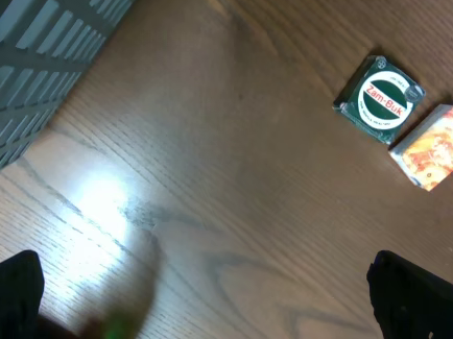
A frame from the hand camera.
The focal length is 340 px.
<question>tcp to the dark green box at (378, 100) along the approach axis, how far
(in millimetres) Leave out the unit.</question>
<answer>246</answer>
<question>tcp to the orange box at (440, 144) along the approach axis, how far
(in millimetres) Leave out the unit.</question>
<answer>229</answer>
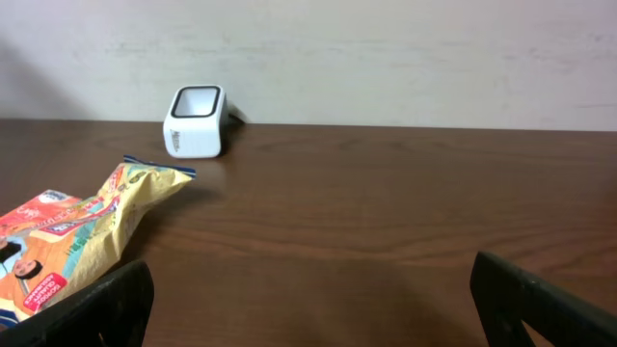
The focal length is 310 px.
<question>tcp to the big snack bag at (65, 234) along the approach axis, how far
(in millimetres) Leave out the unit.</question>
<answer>155</answer>
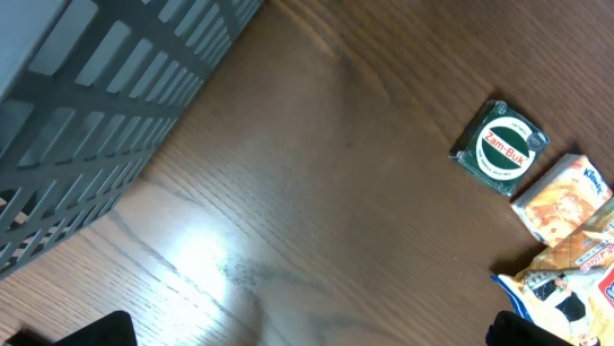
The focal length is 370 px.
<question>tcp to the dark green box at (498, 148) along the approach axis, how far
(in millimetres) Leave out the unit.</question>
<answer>246</answer>
